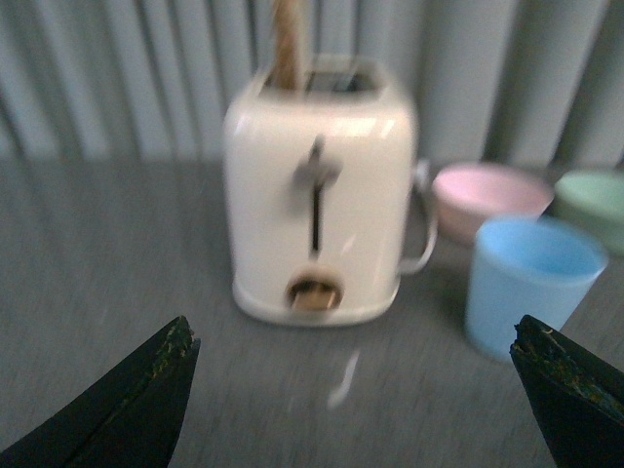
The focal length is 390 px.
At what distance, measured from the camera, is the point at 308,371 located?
10.31 inches

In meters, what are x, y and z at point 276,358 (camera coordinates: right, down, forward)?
(-0.025, 0.083, 0.271)

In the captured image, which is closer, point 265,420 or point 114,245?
point 265,420

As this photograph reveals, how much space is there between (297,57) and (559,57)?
439 mm

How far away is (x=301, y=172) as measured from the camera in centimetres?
22.3

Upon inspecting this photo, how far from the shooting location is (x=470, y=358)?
0.900 ft

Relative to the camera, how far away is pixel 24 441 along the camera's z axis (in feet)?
0.199

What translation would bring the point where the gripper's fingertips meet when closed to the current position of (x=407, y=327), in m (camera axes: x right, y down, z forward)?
(0.064, 0.045, 0.196)

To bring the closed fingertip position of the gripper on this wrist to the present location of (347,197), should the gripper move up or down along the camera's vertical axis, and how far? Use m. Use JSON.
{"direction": "up", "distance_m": 0.047}

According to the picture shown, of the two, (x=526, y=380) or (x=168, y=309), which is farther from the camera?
(x=168, y=309)

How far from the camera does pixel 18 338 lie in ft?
0.926

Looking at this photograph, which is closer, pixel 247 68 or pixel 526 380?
pixel 526 380

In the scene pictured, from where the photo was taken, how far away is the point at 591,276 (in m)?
0.229

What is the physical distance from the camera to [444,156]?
614 mm

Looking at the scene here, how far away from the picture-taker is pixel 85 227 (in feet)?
1.338

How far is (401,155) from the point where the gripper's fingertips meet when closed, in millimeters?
154

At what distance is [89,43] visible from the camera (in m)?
0.542

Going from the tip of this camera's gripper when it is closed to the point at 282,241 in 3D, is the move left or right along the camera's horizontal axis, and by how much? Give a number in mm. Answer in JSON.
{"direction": "left", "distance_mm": 28}

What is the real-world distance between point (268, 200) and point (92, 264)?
21.7cm

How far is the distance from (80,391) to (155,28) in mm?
457

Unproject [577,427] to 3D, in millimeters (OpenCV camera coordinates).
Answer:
(54, 38, 78)

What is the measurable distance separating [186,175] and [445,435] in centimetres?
42.7

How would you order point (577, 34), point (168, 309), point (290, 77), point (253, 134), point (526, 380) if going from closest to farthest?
point (526, 380)
point (253, 134)
point (290, 77)
point (168, 309)
point (577, 34)

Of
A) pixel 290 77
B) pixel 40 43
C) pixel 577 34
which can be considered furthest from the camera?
pixel 40 43

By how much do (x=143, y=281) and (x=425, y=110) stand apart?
0.471 meters

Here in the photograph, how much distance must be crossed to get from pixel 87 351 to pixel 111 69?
1.495ft

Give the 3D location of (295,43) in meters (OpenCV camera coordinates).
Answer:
(-0.011, -0.136, 0.269)
